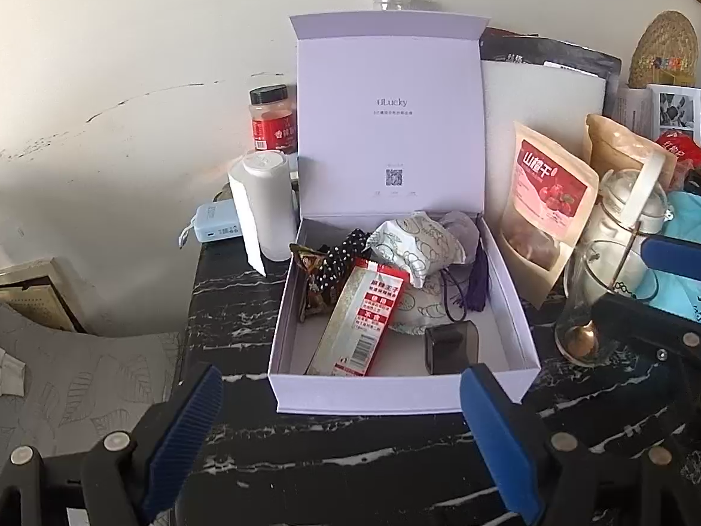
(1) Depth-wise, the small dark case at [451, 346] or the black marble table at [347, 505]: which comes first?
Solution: the black marble table
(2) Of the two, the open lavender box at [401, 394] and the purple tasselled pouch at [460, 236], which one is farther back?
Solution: the purple tasselled pouch
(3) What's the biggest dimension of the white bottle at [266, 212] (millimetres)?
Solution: 140 millimetres
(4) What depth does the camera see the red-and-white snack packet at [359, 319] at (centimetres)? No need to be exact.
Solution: 34 centimetres
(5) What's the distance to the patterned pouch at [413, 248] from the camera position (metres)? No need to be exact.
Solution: 0.35 metres
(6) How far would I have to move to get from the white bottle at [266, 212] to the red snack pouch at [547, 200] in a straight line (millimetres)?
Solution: 313 millimetres
